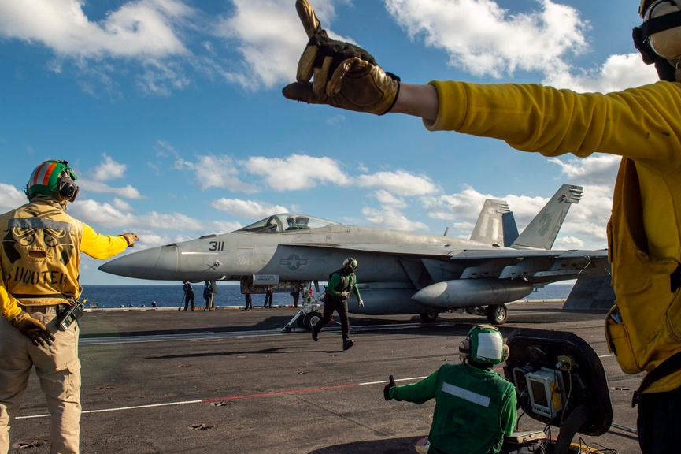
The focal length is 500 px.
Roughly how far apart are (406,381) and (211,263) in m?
7.15

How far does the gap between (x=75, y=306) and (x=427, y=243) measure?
46.0 feet

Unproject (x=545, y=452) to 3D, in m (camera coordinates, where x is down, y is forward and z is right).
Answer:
(1.66, 3.61, 1.51)

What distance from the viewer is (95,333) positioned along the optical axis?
1279 centimetres

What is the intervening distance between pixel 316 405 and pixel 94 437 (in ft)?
6.96

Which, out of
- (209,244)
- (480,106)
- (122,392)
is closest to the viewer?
(480,106)

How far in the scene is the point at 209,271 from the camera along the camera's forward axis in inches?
490

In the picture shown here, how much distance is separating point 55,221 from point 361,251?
38.2ft

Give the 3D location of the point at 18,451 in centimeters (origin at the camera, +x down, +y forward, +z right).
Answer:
(175, 396, -251)

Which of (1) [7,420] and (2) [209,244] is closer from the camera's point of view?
(1) [7,420]

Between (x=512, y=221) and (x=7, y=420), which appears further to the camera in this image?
(x=512, y=221)

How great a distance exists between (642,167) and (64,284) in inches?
130

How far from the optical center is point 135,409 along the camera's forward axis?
17.1 ft

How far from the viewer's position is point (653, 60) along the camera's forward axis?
6.22 feet

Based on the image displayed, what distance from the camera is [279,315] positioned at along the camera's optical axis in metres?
19.6

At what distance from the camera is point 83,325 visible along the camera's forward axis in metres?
14.9

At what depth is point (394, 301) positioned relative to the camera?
14.7 m

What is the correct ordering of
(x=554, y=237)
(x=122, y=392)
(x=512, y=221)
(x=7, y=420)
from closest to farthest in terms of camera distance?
(x=7, y=420), (x=122, y=392), (x=554, y=237), (x=512, y=221)

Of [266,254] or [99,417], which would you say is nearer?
[99,417]

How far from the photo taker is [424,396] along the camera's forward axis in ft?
11.6

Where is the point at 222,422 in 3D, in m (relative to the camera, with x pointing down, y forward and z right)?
(1.85, 4.74, -1.11)

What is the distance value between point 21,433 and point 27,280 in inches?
82.2

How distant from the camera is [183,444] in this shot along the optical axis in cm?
412
